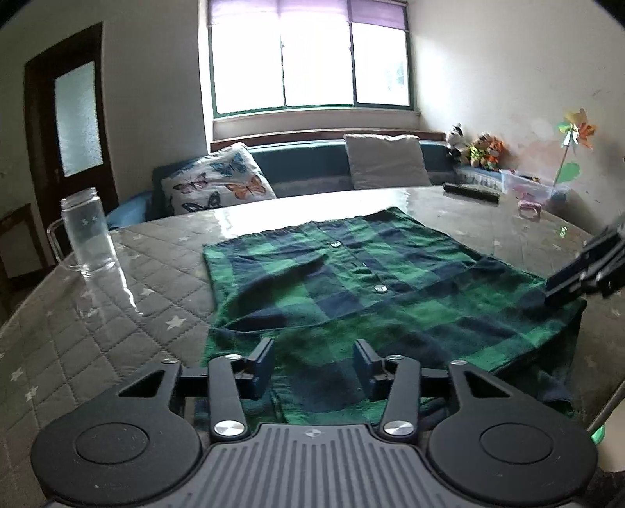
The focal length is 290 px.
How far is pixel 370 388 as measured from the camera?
106mm

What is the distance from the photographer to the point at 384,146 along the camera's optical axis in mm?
1880

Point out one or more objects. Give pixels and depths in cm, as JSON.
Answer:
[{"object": "desk", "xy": [78, 332], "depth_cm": 27.1}, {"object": "plaid shirt", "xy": [351, 289], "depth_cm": 33.3}]

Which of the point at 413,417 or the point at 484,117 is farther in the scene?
the point at 484,117

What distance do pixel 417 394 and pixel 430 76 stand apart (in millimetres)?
3118

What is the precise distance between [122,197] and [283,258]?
2.08 m

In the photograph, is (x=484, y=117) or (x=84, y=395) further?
(x=484, y=117)

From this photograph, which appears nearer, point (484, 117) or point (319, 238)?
point (319, 238)

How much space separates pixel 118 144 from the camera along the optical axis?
1.63m

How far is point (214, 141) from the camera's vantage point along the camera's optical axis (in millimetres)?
2156

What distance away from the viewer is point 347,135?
1.88 m

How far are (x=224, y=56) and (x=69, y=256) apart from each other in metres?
2.57

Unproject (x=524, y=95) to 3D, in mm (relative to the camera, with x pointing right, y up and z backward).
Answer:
(1414, 1213, -1301)

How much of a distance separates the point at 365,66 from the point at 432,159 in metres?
1.33

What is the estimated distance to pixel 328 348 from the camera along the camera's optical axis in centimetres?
23.7

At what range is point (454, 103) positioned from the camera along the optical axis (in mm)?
2049

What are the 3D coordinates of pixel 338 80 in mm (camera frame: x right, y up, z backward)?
(228, 1932, -2426)

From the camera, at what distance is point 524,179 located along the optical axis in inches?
51.97
